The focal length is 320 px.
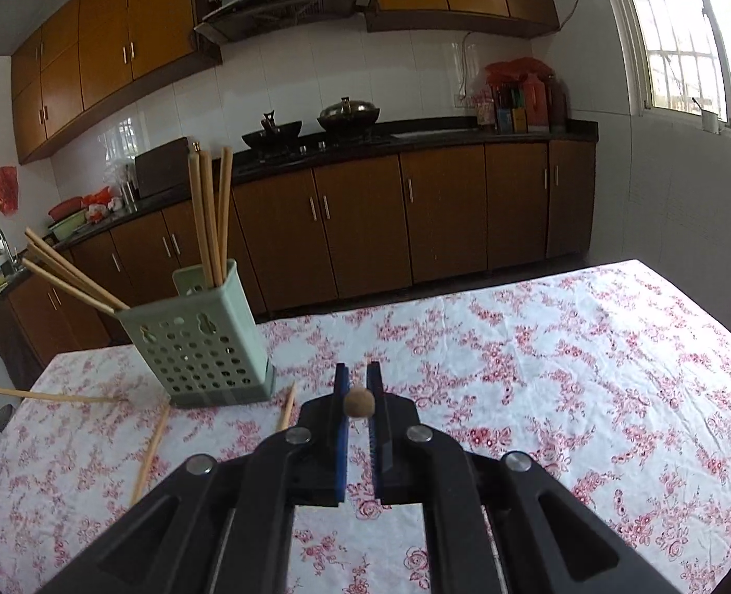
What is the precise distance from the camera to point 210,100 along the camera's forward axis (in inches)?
57.35

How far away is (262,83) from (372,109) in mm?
712

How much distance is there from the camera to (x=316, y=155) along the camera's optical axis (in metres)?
1.258

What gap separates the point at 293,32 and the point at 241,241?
4.145 ft

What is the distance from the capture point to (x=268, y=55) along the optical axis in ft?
4.518

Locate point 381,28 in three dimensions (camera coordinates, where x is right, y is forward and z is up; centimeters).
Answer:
(10.4, 132.1, 150.2)

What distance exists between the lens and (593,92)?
111.5 centimetres

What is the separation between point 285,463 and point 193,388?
0.286m

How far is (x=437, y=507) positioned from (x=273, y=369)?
0.320 meters

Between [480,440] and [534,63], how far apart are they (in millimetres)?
2086

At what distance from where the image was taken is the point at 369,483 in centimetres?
22.1

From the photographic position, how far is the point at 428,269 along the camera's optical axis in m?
1.538

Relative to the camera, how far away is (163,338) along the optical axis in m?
0.256

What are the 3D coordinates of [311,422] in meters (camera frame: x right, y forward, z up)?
(-0.016, 0.088, -0.037)

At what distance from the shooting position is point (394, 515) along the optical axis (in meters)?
0.194

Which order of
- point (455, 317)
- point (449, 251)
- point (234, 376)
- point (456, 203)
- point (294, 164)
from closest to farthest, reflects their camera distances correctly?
point (234, 376)
point (455, 317)
point (294, 164)
point (456, 203)
point (449, 251)

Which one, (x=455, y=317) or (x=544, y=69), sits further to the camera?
(x=544, y=69)

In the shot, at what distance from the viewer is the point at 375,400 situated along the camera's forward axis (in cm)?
9.5

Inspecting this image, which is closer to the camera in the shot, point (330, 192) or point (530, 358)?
point (530, 358)

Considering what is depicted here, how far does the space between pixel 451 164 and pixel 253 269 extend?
1020 millimetres

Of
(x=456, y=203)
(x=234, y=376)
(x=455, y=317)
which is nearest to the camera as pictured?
(x=234, y=376)

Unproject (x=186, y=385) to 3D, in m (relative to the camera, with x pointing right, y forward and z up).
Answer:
(-0.191, 0.294, -0.095)
